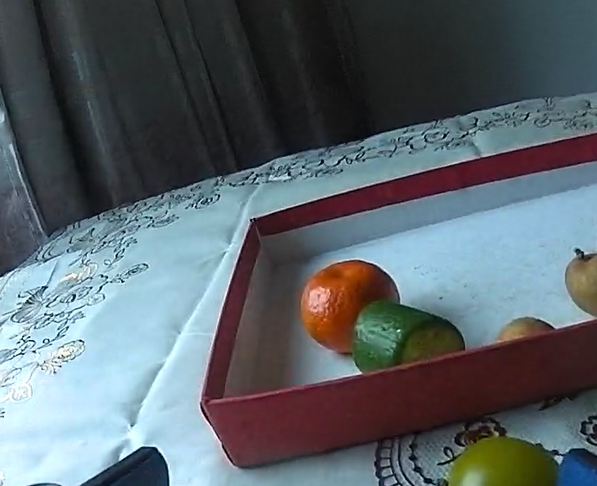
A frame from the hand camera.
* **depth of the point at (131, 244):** 0.51m
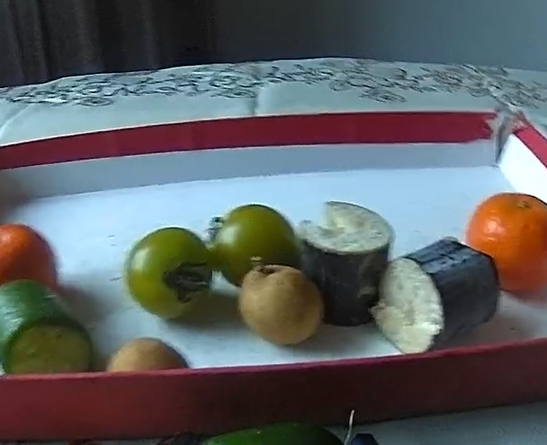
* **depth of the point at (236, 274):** 0.22m
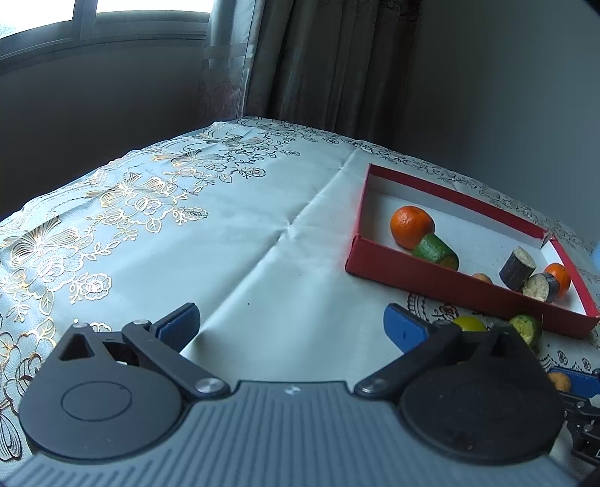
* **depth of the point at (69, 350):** 0.07m
